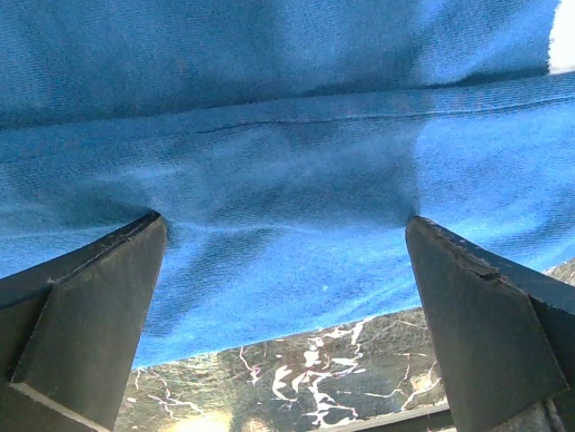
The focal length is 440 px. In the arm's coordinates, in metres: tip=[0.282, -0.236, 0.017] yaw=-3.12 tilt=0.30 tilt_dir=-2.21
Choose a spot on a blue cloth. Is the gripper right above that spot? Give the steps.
Blue cloth: at (293, 75)
Where the gripper would land: (282, 224)
Gap right in the picture: about 0.003 m
Gap up in the picture: about 0.052 m
Picture right, in the arm's axes = (cos(yaw), sin(yaw)) = (cos(-3.12), sin(-3.12)) = (-1.000, -0.022)
Picture up, in the arm's axes = (-sin(yaw), cos(yaw)) = (0.022, -1.000)
Move = gap right * picture right + gap up * picture up = 0.003 * (-1.000, -0.022) + 0.052 * (0.022, -1.000) = (-0.002, -0.052) m
Goal = tip + move = (0.282, -0.236) + (-0.002, -0.052) = (0.280, -0.288) m
Distance to move = sqrt((-0.002)^2 + (-0.052)^2) = 0.052 m
Lined up (within 0.02 m)? 0.052 >= 0.02, so no
